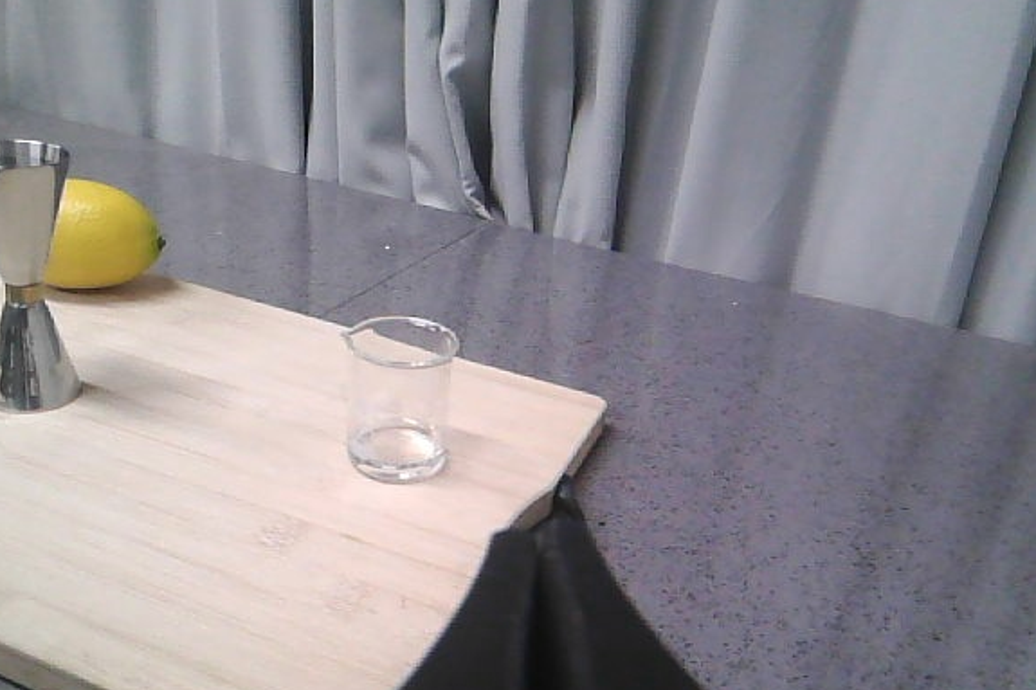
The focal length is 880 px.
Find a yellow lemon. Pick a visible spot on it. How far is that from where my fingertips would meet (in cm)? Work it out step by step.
Where the fingertips would meet: at (550, 589), depth: about 11.7 cm
Yellow lemon: at (109, 242), depth: about 50.0 cm
Forward = object depth - fingertip depth = 50.0 - 11.7 = 38.3 cm
Right of the fingertips: about -24.6 cm
Down from the fingertips: about -9.2 cm
Straight-line distance = sqrt(forward^2 + right^2 + down^2) = sqrt(38.3^2 + (-24.6)^2 + (-9.2)^2) = 46.4 cm
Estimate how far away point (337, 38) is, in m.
0.81
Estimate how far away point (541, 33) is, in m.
0.75
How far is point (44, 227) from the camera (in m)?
0.39
